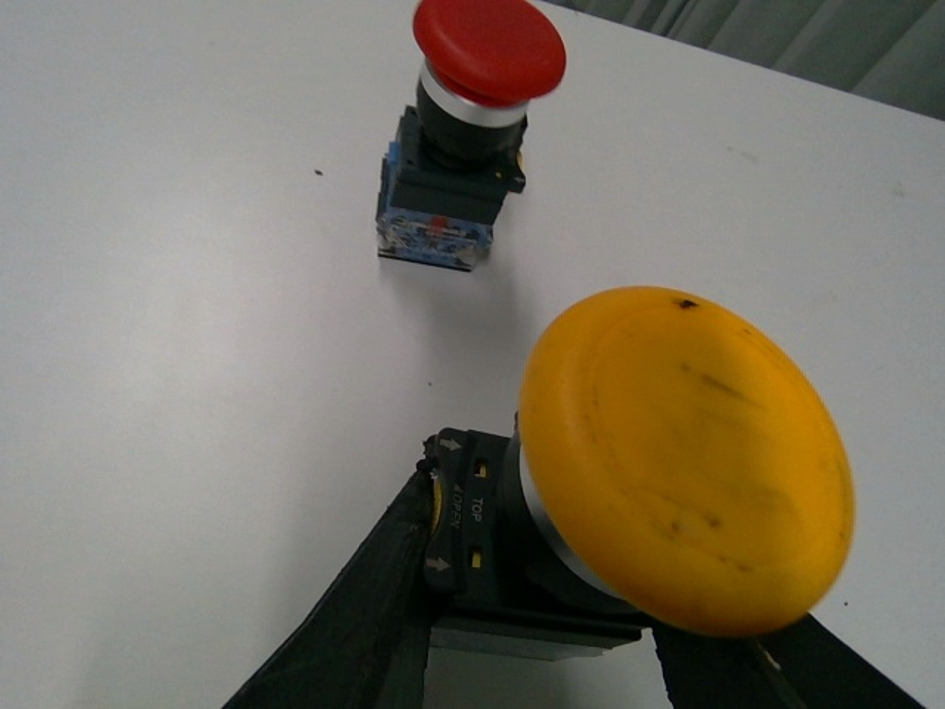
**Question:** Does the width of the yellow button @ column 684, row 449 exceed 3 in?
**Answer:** Nope

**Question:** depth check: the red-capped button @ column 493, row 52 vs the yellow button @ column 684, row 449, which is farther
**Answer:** The red-capped button

